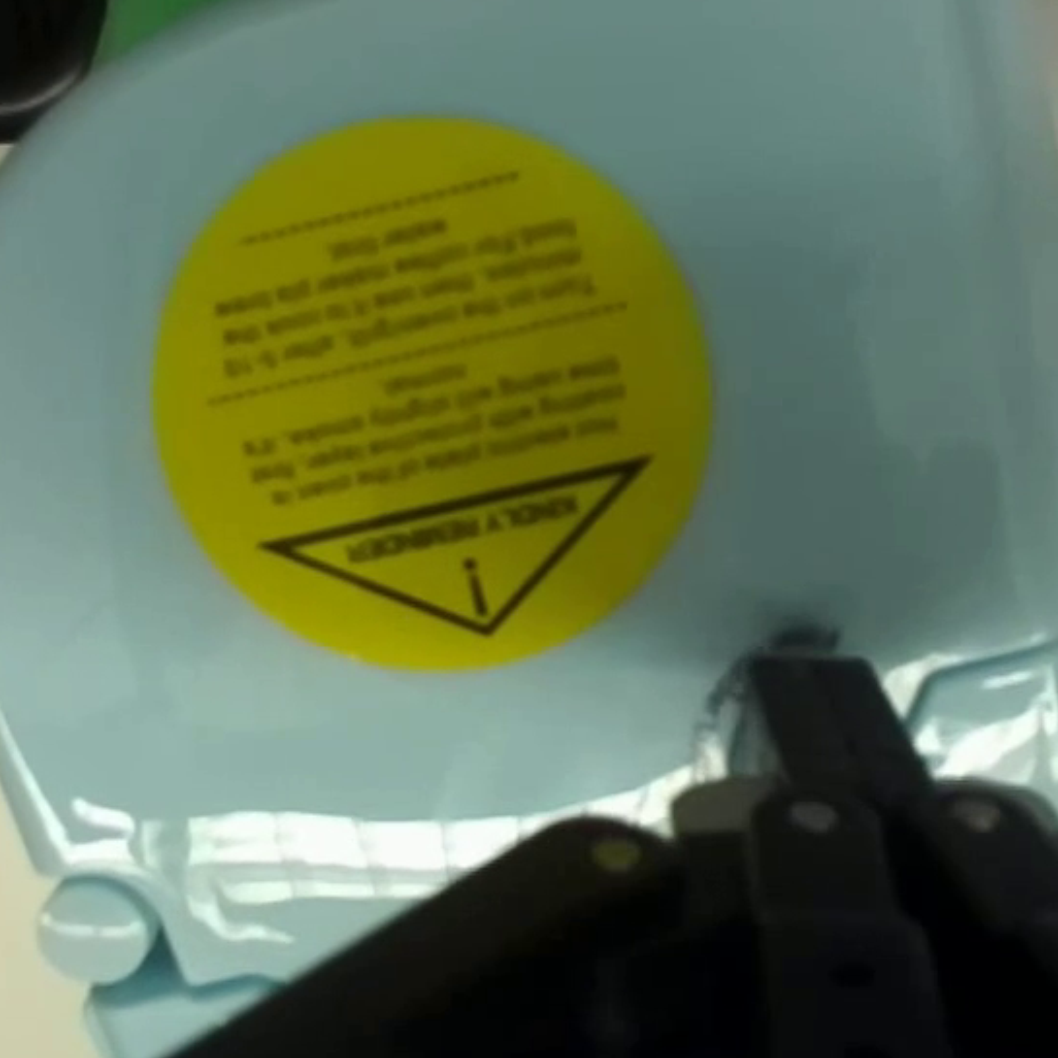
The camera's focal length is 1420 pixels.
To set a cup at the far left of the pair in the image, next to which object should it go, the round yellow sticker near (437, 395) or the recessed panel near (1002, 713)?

The round yellow sticker.

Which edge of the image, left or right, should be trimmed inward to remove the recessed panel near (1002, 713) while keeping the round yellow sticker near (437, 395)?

Right.

